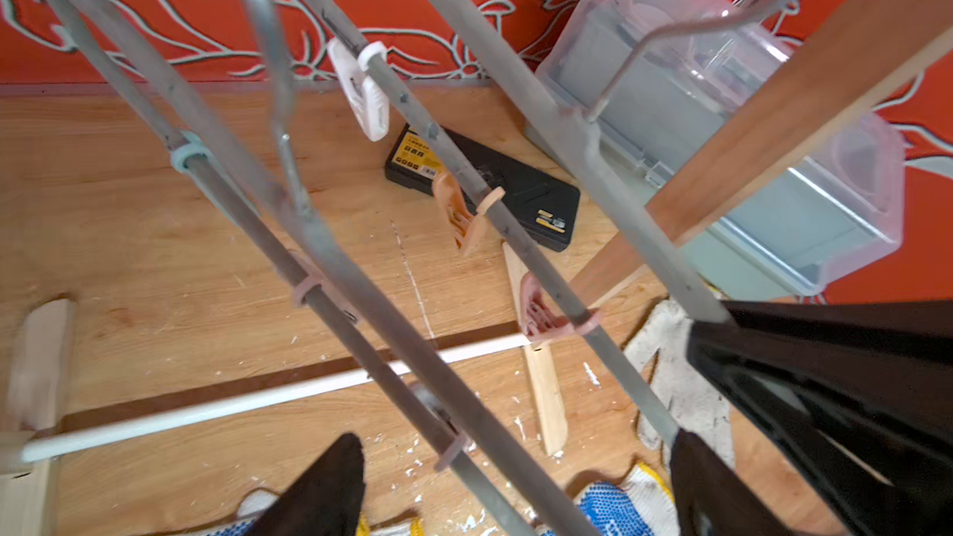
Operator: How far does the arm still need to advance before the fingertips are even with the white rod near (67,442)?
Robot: It's 13.5cm.
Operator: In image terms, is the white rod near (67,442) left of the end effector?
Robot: Yep.
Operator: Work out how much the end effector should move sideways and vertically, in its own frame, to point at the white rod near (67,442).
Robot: Go 34.1cm to the left and 18.3cm down.
